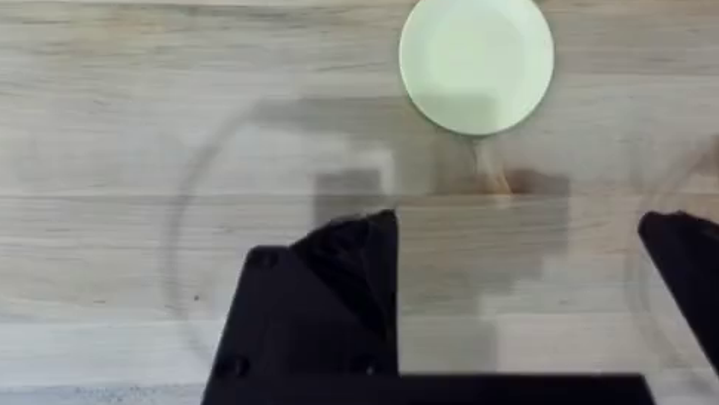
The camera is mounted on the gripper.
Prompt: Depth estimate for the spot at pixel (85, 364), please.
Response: approx. 0.416m

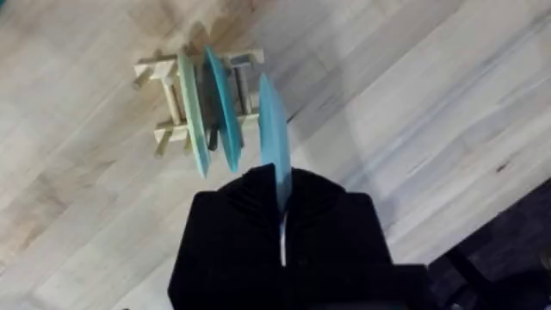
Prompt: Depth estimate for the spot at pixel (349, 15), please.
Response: approx. 0.326m

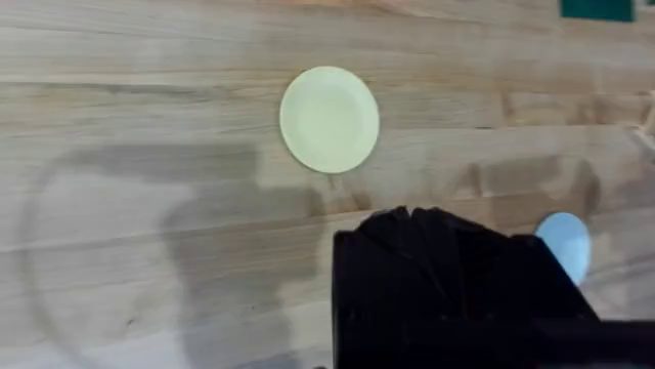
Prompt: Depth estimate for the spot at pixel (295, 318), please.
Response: approx. 0.392m

